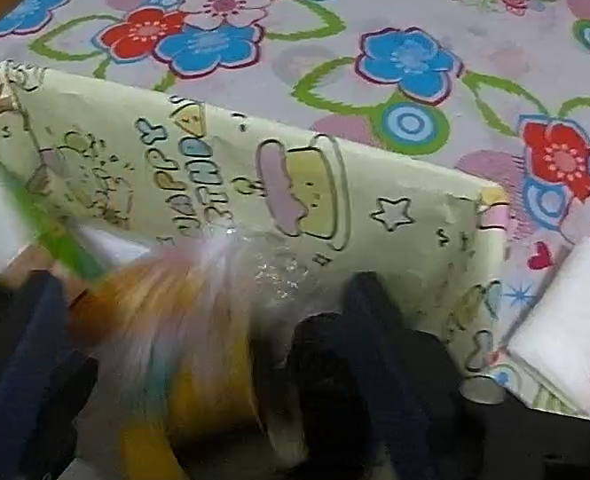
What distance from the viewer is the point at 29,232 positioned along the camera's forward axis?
15.8 centimetres

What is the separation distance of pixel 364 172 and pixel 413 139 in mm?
152

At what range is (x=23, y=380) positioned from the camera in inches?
3.24

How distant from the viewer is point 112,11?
37.5 cm

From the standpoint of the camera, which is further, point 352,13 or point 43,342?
point 352,13

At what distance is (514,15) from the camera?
39.5 centimetres

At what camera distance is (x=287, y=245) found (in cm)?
19.9

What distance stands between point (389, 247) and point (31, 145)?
0.484 feet

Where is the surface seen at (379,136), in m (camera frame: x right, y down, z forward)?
(0.049, -0.057, 0.305)

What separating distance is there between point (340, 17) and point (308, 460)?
31.7 cm

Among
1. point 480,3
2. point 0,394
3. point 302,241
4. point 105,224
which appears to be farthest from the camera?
point 480,3

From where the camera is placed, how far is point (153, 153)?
0.605 feet

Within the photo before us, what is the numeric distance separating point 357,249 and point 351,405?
0.053 m

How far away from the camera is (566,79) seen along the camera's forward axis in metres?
0.348

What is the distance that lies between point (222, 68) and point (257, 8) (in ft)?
0.261

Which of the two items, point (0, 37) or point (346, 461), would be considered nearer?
point (346, 461)

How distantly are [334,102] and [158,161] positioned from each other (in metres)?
0.162

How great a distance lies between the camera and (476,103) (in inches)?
12.84

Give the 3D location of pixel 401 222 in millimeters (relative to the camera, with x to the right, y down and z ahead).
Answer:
(34, -5, 173)

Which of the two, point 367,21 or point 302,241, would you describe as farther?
point 367,21

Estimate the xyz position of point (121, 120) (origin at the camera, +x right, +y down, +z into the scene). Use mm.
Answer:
(-59, -41, 178)

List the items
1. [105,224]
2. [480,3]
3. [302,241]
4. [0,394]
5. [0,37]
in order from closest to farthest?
1. [0,394]
2. [302,241]
3. [105,224]
4. [0,37]
5. [480,3]

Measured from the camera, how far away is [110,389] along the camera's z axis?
0.157 metres
